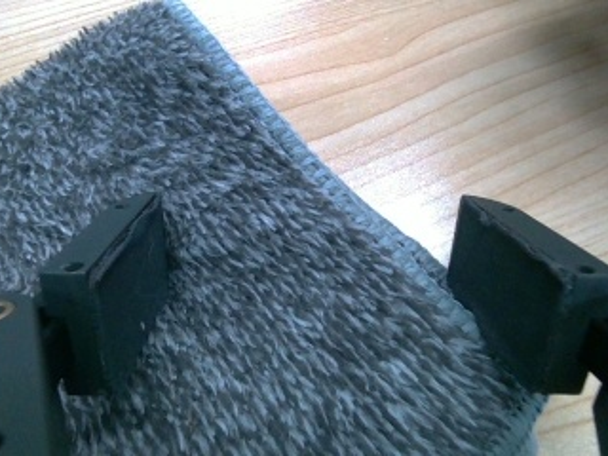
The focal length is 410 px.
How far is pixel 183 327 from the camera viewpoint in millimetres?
90

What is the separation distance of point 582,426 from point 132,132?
0.418ft

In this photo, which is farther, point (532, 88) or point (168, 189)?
point (532, 88)

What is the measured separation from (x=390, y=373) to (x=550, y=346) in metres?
0.030

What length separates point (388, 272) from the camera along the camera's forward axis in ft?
0.311

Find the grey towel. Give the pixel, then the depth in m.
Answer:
(71, 190), 0.099 m

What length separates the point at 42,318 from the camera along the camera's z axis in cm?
6.5

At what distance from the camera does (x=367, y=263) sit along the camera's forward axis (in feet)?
0.313

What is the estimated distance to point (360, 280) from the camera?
0.310ft

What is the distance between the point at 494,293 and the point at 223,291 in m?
0.058

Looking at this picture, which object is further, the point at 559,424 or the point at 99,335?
the point at 559,424

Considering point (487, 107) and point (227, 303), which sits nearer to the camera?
point (227, 303)

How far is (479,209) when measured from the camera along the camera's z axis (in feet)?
0.292

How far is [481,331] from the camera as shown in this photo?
90 millimetres

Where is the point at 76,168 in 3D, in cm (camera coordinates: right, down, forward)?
(-5.8, -1.5, 10.2)

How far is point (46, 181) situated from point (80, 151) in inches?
0.46

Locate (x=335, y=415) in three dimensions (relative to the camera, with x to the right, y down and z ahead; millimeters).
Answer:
(6, 38, 84)

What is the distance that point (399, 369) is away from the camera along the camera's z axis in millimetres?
87
